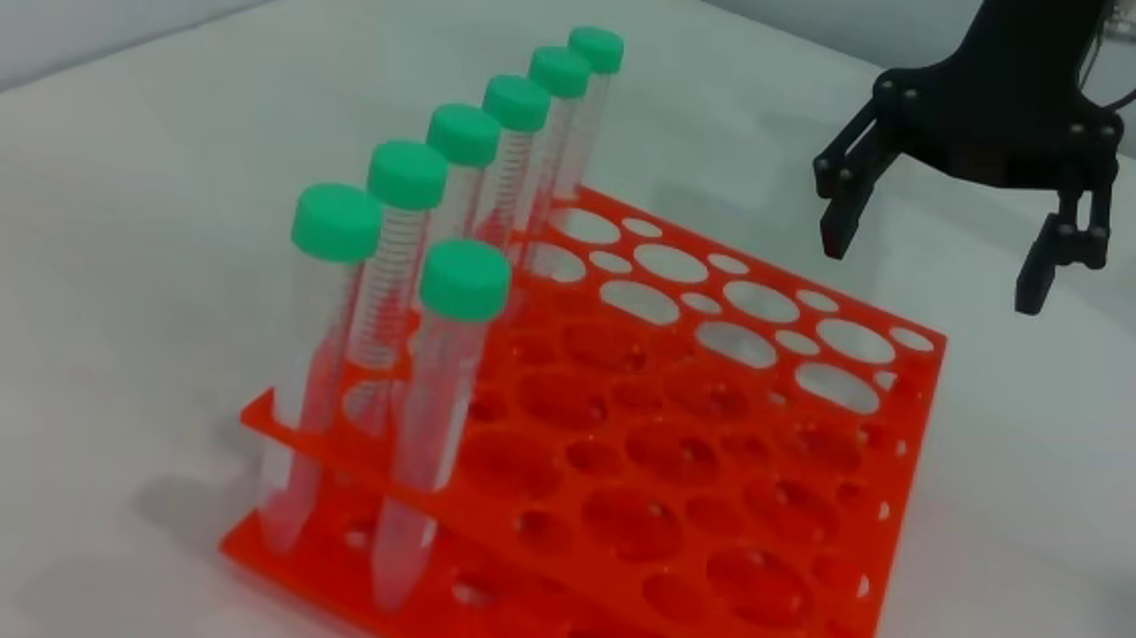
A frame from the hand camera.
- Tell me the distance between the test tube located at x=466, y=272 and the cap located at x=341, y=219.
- Straight-line distance, the test tube located at x=466, y=272 to the cap located at x=341, y=219: 3.3 centimeters.
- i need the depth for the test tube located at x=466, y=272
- The estimated depth of the test tube located at x=466, y=272 from the camera is 29.1 centimeters.
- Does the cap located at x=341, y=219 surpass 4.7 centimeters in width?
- No
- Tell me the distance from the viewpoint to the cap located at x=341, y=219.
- Measured from the camera, the cap located at x=341, y=219 is 29.5 centimeters away.
